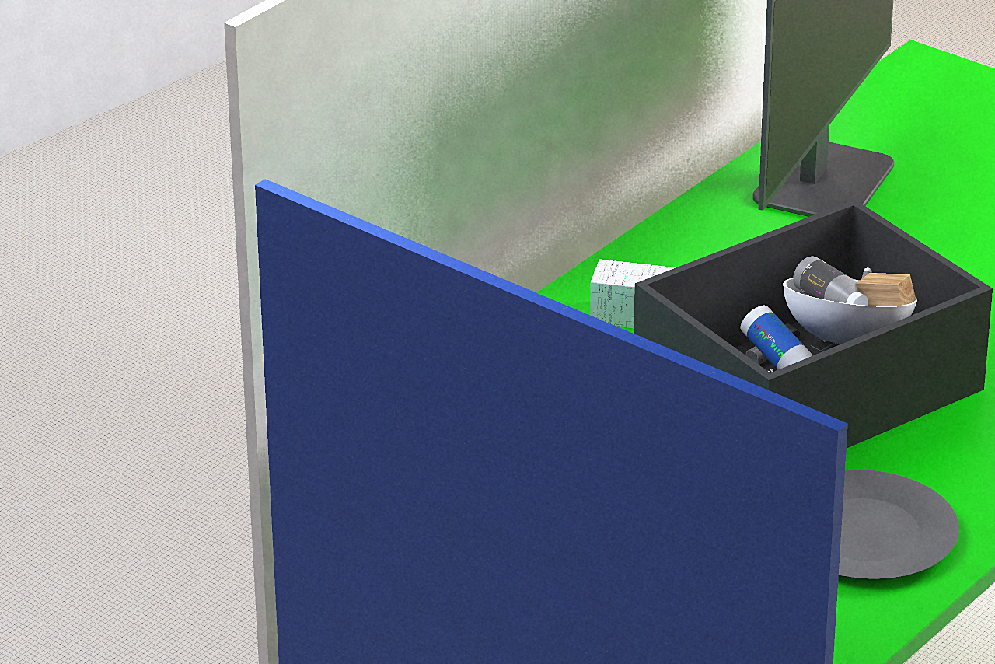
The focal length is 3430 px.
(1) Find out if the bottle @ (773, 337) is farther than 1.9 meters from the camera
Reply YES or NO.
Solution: YES.
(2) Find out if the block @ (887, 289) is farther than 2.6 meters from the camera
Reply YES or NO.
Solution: YES.
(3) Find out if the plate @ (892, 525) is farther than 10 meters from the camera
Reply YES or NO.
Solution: NO.
